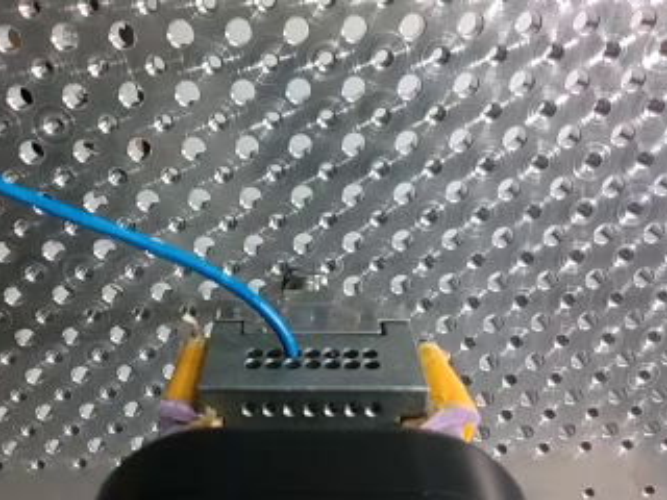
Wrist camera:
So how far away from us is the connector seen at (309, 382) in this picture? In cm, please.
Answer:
11.2
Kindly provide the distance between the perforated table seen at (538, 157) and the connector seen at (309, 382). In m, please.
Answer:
0.165
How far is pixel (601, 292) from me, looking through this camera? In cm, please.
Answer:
26.8
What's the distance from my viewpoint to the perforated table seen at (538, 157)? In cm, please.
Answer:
24.3
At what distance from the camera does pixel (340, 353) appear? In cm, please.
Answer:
12.1
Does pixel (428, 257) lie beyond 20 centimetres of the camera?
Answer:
Yes.
